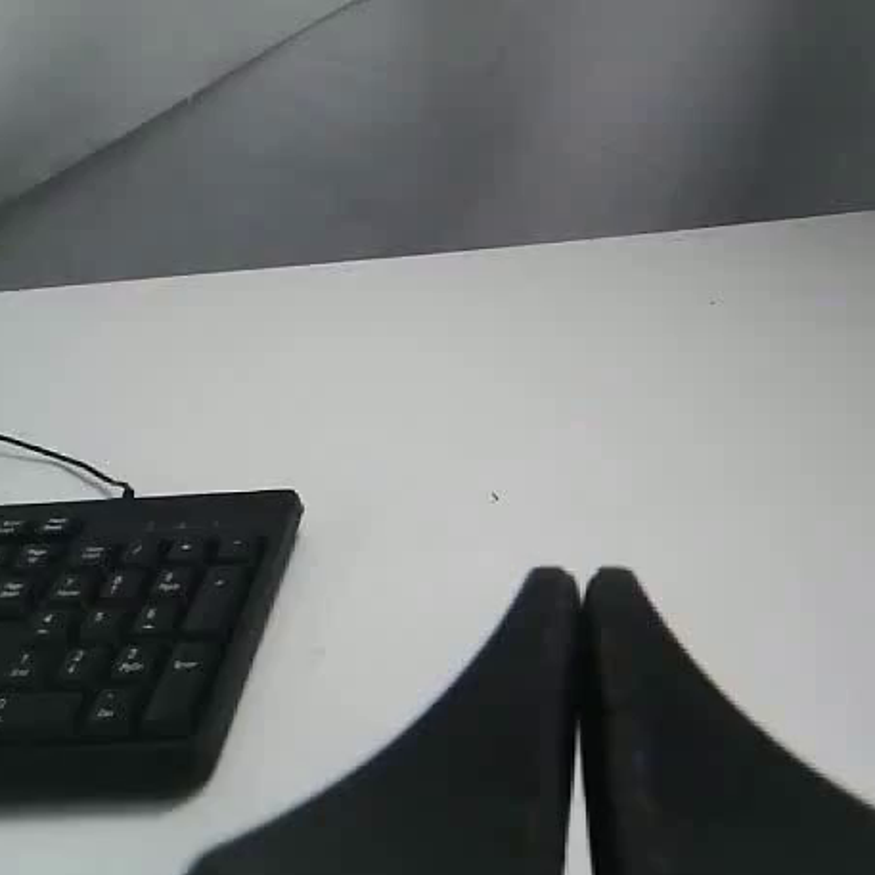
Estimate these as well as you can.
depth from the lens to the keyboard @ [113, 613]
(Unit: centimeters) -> 35.2 centimeters.
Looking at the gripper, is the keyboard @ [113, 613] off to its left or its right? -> Left.
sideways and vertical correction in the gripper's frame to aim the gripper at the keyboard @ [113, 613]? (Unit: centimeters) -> 16.7 centimeters left, 11.6 centimeters down.
